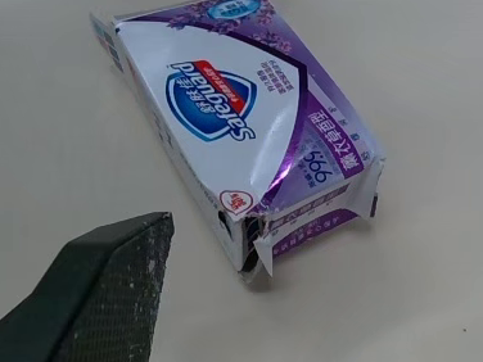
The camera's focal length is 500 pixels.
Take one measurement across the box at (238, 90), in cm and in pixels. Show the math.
Actual size ≈ 9.1 cm
Edge pixels: (187, 4), (323, 233)
Apparent size = sqrt((323 - 187)^2 + (233 - 4)^2) = 266 px
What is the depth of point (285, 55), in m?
0.165
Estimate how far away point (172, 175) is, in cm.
17.5
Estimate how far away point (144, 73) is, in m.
0.155
